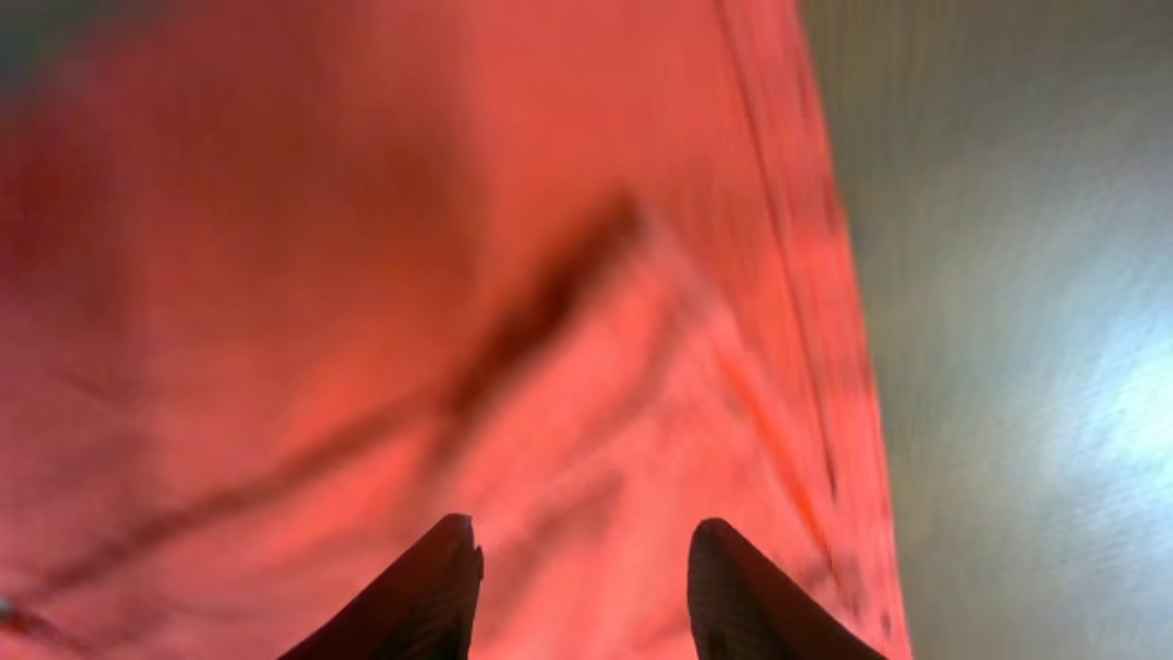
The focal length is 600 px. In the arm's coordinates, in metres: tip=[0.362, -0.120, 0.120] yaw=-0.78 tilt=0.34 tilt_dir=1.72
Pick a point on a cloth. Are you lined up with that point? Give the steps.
Cloth: at (426, 250)
Spot straight below the gripper: (680, 351)
Error right in the image ≈ -0.097 m
Error up in the image ≈ 0.033 m
Image right, in the arm's axes = (cos(yaw), sin(yaw)) = (cos(-0.78), sin(-0.78)) = (0.711, -0.703)
Image up, in the arm's axes = (-sin(yaw), cos(yaw)) = (0.703, 0.711)
Move = error right * image right + error up * image up = -0.097 * (0.711, -0.703) + 0.033 * (0.703, 0.711) = (-0.046, 0.092) m
Goal = tip + move = (0.362, -0.120) + (-0.046, 0.092) = (0.316, -0.028) m
Length of the move = sqrt((-0.046)^2 + 0.092^2) = 0.103 m
Lined up (within 0.02 m)? 0.103 >= 0.02, so no
